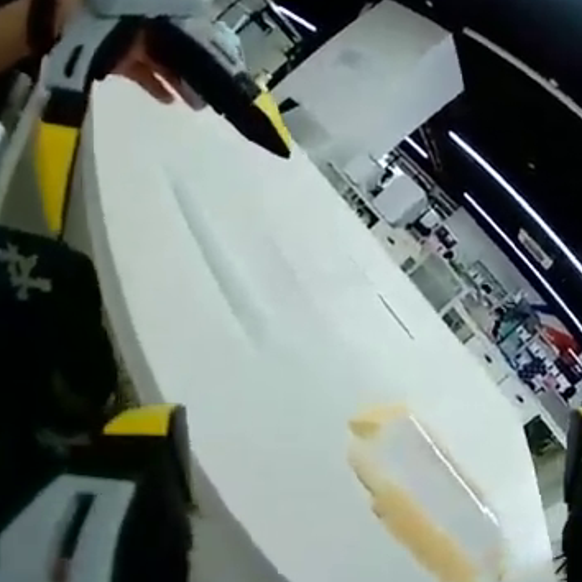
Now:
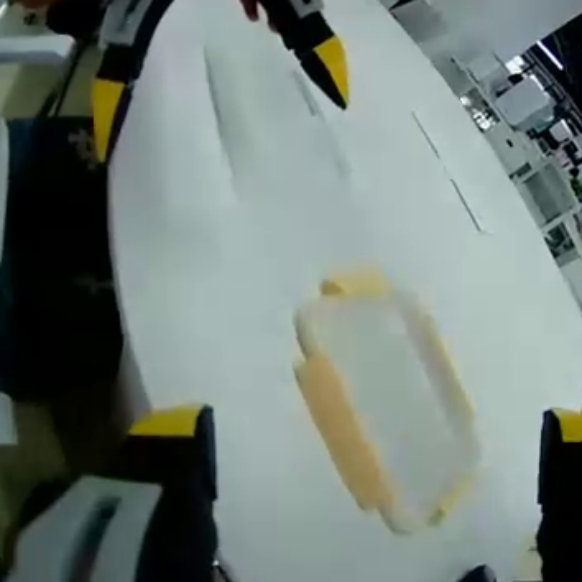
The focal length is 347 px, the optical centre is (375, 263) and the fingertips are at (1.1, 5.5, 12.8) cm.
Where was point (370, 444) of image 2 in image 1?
[446, 541]
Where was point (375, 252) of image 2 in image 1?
[369, 381]
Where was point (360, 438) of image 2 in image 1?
[439, 539]
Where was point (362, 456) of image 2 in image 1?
[443, 553]
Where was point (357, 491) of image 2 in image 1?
[444, 578]
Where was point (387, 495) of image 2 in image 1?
[467, 575]
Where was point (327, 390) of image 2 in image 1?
[403, 514]
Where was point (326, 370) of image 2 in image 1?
[397, 499]
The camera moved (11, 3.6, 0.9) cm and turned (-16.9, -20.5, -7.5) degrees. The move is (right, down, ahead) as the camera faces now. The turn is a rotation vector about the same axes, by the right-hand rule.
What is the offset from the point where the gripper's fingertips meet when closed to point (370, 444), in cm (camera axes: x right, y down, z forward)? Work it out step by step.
Same point in image 1: (446, 541)
Lens distortion: noticeable, but triangulation still works here
Corrected for the turn = (446, 541) rotated by (16.9, 20.5, 7.5) degrees = (535, 436)
Disparity in x = 535 − 370 = 165 px
Pixels from centre = 535 − 375 = 160 px
Depth = (focal length × move right − pixels from centre × move ahead) / disparity = (347 × 11 − 160 × 0.9) / 165 = (3817 − 144) / 165 = 3673 / 165 = 22.3 cm
Right of the camera ≈ -0.3 cm
Down from the camera ≈ 12.9 cm
From the fingertips = (right, down, depth) − fingertips = (-0.3, 12.9, 22.3) − (1.1, 5.5, 12.8) = (-1.4, 7.4, 9.5) cm
Is that point where the fingertips would close? no
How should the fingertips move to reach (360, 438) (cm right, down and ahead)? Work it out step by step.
Same point in image 1: (439, 539)
Lens distortion: noticeable, but triangulation still works here
Corrected for the turn = (439, 539) rotated by (16.9, 20.5, 7.5) degrees = (528, 433)
Disparity in x = 528 − 360 = 168 px
Pixels from centre = 528 − 375 = 153 px
Depth = (focal length × move right − pixels from centre × move ahead) / disparity = (347 × 11 − 153 × 0.9) / 168 = (3817 − 137.7) / 168 = 3679.3 / 168 = 21.9 cm
Right of the camera ≈ -1.0 cm
Down from the camera ≈ 12.1 cm
From the fingertips = (right, down, depth) − fingertips = (-1.0, 12.1, 21.9) − (1.1, 5.5, 12.8) = (-2.1, 6.6, 9.1) cm
Is that point where the fingertips would close? no
